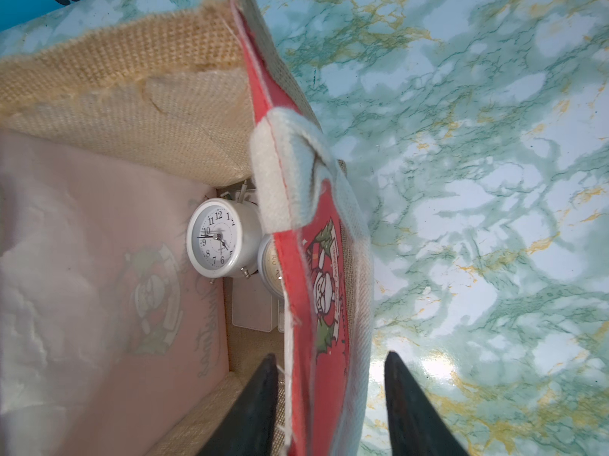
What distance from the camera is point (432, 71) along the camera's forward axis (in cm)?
29.2

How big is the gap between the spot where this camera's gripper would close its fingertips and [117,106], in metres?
0.150

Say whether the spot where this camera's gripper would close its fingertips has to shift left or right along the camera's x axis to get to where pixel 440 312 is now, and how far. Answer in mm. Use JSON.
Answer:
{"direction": "right", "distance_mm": 150}

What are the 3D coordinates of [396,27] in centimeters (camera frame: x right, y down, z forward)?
(11.3, -23.0, 30.2)

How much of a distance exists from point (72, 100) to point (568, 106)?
42.5cm

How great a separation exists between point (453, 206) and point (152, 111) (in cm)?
29.2

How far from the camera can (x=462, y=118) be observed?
0.283 m

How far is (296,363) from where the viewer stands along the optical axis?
78mm

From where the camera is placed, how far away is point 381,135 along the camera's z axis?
305 millimetres

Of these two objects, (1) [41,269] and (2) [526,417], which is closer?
(1) [41,269]

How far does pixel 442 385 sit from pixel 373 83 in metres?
0.342

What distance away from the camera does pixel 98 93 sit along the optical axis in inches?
4.80

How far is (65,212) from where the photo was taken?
7.25 inches

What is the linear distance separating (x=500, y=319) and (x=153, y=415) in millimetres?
359

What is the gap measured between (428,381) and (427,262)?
5.00 inches

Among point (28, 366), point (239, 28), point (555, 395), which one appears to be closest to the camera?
point (239, 28)

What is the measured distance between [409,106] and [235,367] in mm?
379

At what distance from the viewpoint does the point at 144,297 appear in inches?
9.50

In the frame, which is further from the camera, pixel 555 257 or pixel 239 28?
pixel 555 257

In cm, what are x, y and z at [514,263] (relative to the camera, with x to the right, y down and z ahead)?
(23.2, 3.7, 26.7)

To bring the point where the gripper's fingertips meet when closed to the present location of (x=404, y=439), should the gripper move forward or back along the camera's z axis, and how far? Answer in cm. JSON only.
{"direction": "back", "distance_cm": 2.3}

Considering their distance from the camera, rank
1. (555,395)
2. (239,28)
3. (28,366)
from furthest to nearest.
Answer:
(555,395) → (28,366) → (239,28)

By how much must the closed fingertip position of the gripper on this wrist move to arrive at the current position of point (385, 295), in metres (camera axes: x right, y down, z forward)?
(0.090, 0.026, 0.204)

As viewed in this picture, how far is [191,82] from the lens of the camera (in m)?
0.115

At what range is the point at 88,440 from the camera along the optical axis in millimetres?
196

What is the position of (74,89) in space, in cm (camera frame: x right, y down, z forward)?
(-10.2, -5.8, 12.0)

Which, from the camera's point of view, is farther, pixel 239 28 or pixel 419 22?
pixel 419 22
